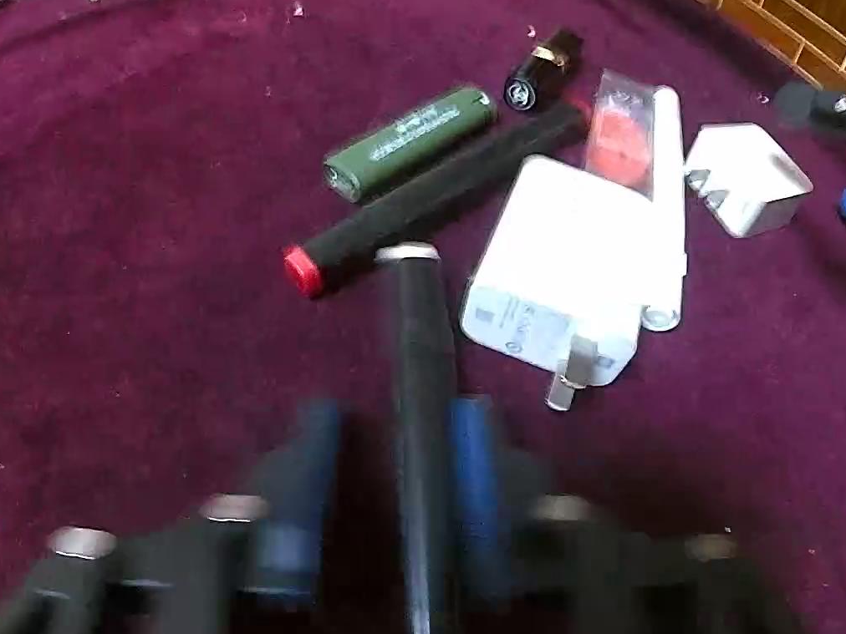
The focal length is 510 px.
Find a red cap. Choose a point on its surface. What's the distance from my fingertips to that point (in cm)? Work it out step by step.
Where the fingertips would meet: at (393, 414), depth ≈ 13.1 cm
Red cap: at (304, 272), depth ≈ 14.4 cm
Ahead = object depth - fingertip depth = 14.4 - 13.1 = 1.3 cm
Right of the fingertips ≈ -2.5 cm
Down from the fingertips ≈ -3.7 cm
Total distance = √(ahead² + right² + down²) = √(1.3² + (-2.5)² + (-3.7)²) = 4.7 cm
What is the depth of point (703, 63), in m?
0.274
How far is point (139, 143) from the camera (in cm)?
19.9
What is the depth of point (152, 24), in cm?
27.6
